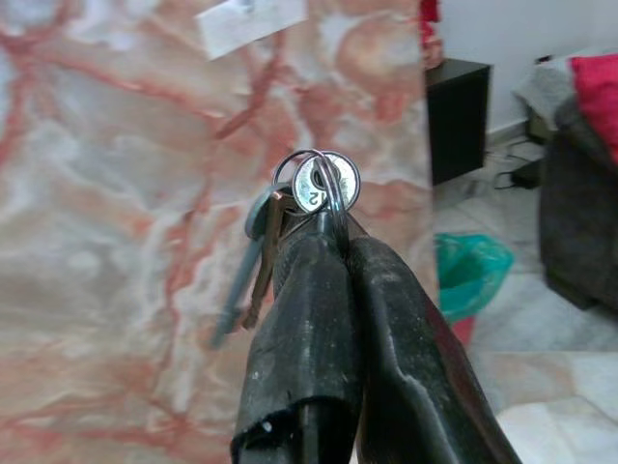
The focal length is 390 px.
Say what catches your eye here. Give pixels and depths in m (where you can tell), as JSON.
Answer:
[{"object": "key ring", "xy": [307, 179]}, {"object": "round silver key tag", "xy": [348, 182], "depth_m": 0.101}]

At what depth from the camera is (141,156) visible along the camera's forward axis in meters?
0.326

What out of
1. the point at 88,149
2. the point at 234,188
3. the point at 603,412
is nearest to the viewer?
the point at 88,149

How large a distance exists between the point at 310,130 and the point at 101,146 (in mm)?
183

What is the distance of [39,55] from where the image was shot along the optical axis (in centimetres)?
27.4

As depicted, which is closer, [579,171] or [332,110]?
[332,110]

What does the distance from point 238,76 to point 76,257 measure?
0.706 feet

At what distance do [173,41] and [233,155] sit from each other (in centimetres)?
10.3

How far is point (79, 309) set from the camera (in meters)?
0.363

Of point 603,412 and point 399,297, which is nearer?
point 399,297

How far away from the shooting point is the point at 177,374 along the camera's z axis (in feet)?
1.436

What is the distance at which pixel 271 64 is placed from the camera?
33.4 cm

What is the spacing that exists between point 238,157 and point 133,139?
8.9 cm

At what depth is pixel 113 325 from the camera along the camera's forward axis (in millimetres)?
382

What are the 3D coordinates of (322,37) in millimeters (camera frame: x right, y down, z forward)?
(13, -166, 340)

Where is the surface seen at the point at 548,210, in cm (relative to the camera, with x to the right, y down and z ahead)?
(60.1, -3.6, 94.8)

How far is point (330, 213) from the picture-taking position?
9.6cm

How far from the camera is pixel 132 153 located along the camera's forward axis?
12.71 inches
